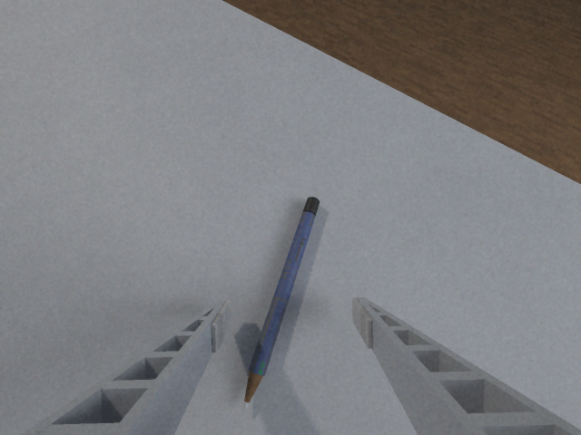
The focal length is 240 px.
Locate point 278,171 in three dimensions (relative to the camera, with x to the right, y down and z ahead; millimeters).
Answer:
(-9, -35, 182)

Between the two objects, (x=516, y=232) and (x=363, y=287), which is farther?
(x=516, y=232)

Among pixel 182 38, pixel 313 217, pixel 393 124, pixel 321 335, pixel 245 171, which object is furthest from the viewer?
pixel 182 38

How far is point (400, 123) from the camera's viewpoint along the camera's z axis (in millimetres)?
208

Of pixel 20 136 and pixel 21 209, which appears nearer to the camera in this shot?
pixel 21 209

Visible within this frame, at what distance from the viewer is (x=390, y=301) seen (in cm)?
14.7

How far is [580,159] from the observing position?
1.135m

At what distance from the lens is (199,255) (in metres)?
0.153

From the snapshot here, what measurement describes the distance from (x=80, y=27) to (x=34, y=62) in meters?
0.060

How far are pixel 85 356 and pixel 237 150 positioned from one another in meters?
0.157

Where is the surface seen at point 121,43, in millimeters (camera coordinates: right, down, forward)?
(-167, -172, 236)

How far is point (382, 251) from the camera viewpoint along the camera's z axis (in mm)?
160

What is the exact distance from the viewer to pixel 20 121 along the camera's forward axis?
0.190 metres

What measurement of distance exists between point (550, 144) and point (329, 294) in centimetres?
166.0

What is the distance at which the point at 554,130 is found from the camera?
1.208 meters

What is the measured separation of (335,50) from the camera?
1392 mm

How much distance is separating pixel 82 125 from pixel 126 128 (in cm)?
3.5
